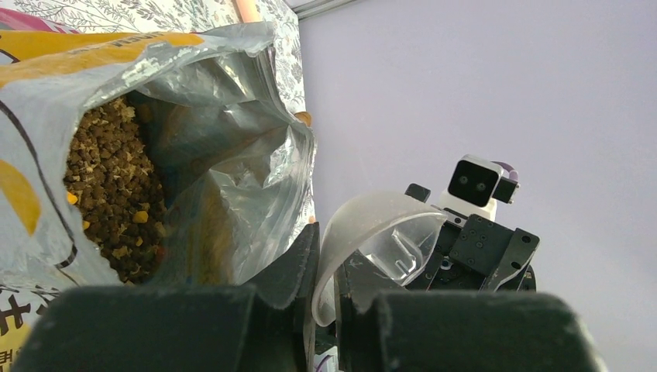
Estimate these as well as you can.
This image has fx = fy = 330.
Operator: What distance separates the point at <245, 70> from the camera?
Options: 12.3 inches | 29.9 inches | 7.9 inches | 19.2 inches
Robot: 7.9 inches
Operator: between the point at <132, 76> and the point at <595, 159> which is further from camera
Options: the point at <132, 76> | the point at <595, 159>
Robot: the point at <595, 159>
Operator: Guess how far the point at <211, 250> is from the lens.
Options: 8.8 inches | 23.8 inches | 39.2 inches | 14.5 inches
Robot: 8.8 inches
Operator: Work out how far the point at <576, 207> is from the camera's viewpoint.
Options: 16.1 inches | 46.4 inches | 27.3 inches
Robot: 27.3 inches
Operator: Please report the distance between the lens and the point at <189, 137>.
Options: 11.0 inches | 6.3 inches
Robot: 11.0 inches
Operator: For this image, determine the depth of the point at <580, 312>.
Options: 18.1 inches | 27.0 inches
Robot: 27.0 inches
Operator: Distance, the point at <211, 250> to the point at <576, 207>?
Options: 30.0 inches | 60.9 inches
Robot: 30.0 inches
